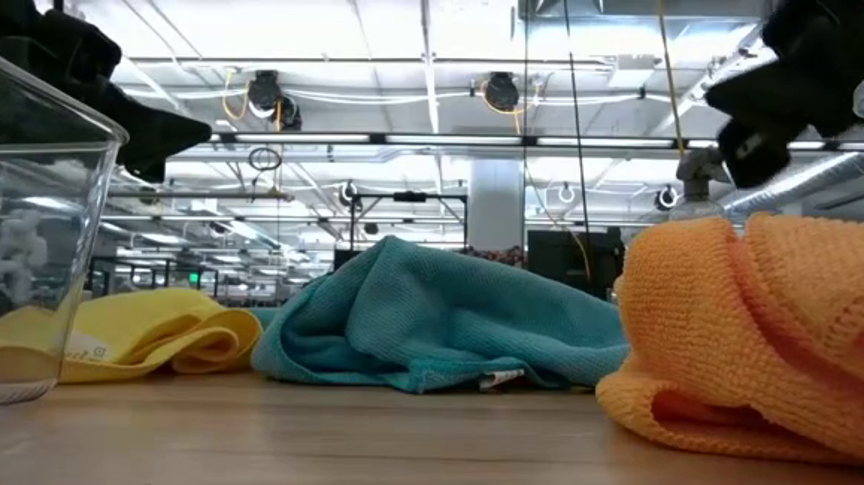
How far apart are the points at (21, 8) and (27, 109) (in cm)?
17.0
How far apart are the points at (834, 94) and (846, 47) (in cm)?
3.2
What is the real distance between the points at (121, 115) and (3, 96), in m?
0.083
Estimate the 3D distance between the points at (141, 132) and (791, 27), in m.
0.503
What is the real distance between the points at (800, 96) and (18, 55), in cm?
49.2
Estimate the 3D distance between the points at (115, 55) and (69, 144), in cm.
9.7
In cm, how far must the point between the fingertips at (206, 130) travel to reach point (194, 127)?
1.0
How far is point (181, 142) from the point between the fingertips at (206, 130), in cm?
2.2
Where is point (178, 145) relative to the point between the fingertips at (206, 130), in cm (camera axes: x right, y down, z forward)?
-2.4, 1.2, 0.1
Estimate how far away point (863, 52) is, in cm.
30.0
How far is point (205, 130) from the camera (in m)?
0.395
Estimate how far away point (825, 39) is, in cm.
30.8
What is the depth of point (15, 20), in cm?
39.4
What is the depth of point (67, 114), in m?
0.355
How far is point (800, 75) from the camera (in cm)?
32.2
